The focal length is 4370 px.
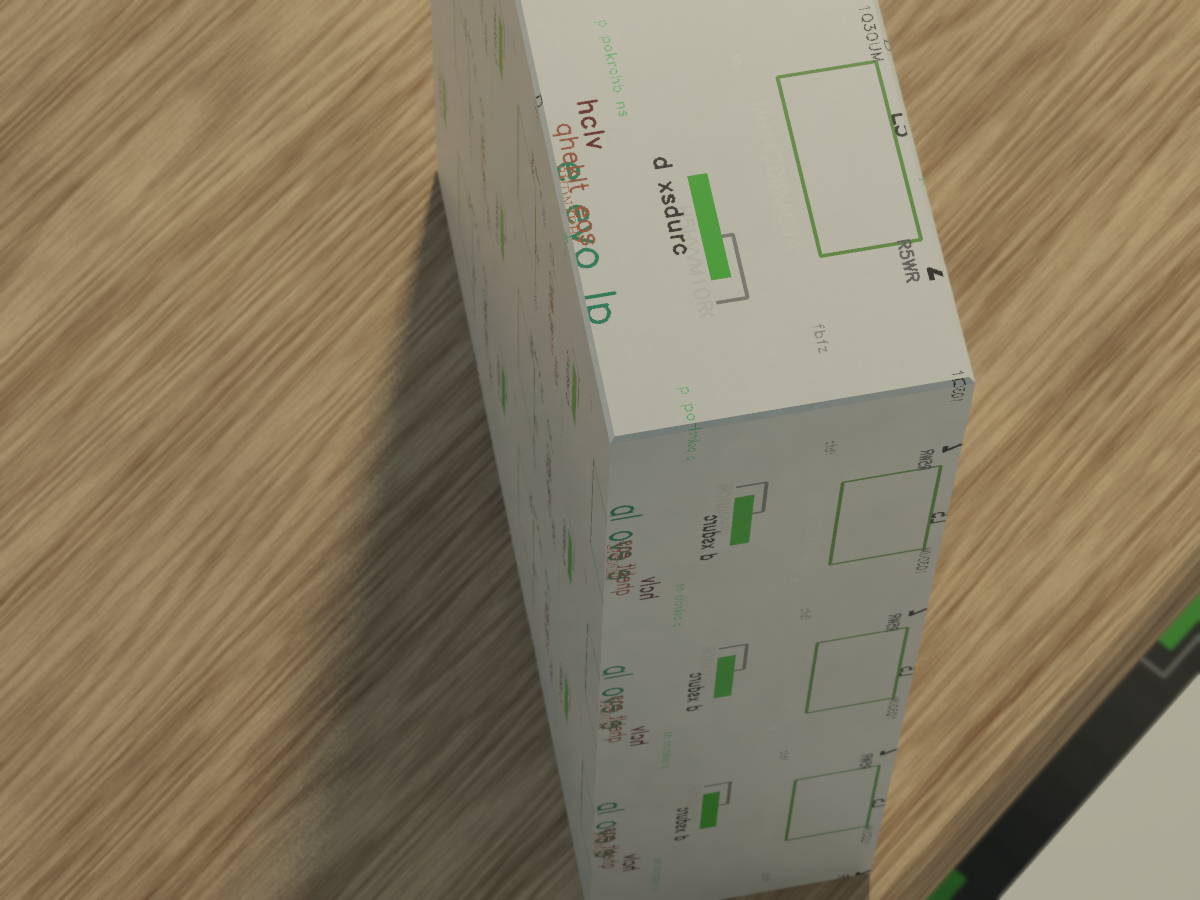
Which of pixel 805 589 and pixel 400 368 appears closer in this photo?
pixel 805 589

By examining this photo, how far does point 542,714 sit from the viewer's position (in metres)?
0.83

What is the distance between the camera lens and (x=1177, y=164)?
885mm

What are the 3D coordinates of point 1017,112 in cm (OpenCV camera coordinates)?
(8.5, -6.9, 88.9)

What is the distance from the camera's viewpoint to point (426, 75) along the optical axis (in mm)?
891

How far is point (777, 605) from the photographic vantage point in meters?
0.69

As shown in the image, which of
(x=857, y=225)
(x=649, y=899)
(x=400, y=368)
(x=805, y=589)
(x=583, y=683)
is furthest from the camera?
(x=400, y=368)

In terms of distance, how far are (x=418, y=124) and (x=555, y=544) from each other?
0.537ft

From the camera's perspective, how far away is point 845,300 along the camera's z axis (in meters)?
0.63

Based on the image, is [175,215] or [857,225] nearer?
[857,225]

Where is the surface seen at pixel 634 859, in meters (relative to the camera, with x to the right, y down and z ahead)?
(0.006, 0.074, 0.786)

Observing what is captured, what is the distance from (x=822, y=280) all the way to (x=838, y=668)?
105 mm

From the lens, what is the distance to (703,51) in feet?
2.14

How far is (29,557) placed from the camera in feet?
2.77

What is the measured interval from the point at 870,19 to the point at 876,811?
18.6cm

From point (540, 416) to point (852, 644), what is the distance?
6.7 cm

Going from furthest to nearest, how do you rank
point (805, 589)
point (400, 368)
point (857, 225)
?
point (400, 368) → point (805, 589) → point (857, 225)

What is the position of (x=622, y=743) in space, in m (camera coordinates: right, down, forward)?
(0.004, 0.049, 0.733)

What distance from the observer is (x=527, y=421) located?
2.501 feet

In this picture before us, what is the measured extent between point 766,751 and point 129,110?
0.22 metres

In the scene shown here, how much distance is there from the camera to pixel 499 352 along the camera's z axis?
79.9cm

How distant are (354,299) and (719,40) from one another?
0.748ft
